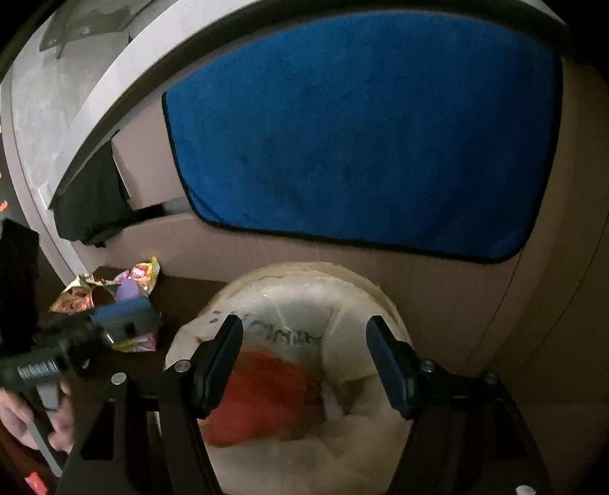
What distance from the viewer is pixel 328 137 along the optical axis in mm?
163

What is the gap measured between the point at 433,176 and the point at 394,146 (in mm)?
39

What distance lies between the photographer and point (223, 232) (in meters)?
0.276

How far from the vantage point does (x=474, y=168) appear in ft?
0.445

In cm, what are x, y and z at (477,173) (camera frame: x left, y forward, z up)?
(-13.7, 13.7, 6.6)

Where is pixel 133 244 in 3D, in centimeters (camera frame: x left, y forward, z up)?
(34.0, 38.0, 2.7)

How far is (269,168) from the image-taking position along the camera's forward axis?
19.4 centimetres

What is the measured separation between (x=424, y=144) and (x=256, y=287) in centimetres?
20.9

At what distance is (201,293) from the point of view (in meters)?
0.332

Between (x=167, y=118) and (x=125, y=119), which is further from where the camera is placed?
(x=125, y=119)

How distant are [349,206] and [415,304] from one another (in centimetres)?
14.9

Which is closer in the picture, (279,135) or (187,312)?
(279,135)

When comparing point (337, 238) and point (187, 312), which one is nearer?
point (337, 238)

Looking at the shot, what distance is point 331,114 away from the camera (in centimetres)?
15.1

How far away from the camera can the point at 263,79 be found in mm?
143

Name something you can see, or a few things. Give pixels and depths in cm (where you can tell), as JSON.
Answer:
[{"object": "yellow snack wrapper", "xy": [147, 276], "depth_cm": 36.2}, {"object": "crumpled red plastic bag", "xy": [267, 400]}, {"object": "blue towel", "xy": [362, 133], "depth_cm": 15.3}, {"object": "pale bag", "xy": [381, 297]}]

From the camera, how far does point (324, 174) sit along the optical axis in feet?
0.604

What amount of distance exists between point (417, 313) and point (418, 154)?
0.640 ft
